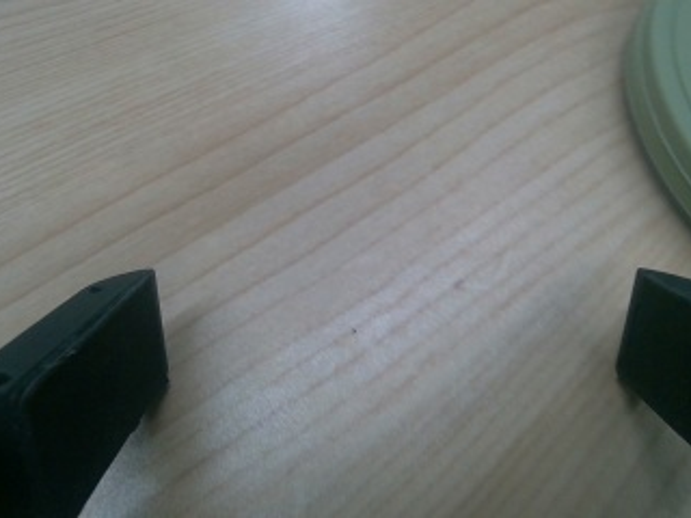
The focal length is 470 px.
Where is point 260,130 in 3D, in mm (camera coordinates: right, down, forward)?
(-23, -34, 124)

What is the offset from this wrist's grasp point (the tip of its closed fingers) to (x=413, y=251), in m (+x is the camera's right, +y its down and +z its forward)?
(0.007, -0.009, -0.005)

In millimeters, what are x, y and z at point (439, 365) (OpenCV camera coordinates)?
(19, 22, 97)

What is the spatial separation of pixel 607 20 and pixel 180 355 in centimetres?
15.5

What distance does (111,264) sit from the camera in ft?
0.349

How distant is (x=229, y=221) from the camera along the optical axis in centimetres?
11.2

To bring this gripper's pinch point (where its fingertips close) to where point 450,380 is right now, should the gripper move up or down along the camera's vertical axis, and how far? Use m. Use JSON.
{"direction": "down", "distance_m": 0.017}

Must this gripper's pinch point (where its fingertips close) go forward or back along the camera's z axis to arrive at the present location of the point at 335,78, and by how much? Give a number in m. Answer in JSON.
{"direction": "forward", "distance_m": 0.019}

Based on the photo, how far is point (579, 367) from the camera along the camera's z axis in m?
0.097

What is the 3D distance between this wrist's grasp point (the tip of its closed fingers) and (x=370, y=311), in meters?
0.013

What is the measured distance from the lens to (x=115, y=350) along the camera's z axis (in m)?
0.069

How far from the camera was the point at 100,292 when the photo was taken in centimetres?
7.3

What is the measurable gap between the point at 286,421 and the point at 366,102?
8.5cm

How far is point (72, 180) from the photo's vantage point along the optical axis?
0.383ft

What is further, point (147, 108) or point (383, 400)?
point (147, 108)

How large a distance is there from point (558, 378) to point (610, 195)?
0.050 metres

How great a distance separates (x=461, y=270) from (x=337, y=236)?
2.9cm

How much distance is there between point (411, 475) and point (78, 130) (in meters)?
0.118

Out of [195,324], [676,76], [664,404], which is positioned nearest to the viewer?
[664,404]

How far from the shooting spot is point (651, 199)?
115 mm

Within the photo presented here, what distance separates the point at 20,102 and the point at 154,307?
92 millimetres

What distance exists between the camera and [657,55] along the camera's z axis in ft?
0.404

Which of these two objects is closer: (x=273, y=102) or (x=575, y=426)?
(x=575, y=426)

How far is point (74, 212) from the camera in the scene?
113 mm

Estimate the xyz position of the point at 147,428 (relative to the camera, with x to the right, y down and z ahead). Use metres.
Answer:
(-0.039, 0.033, 0.091)

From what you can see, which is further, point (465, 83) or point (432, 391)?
point (465, 83)

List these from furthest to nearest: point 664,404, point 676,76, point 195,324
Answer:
1. point 676,76
2. point 195,324
3. point 664,404
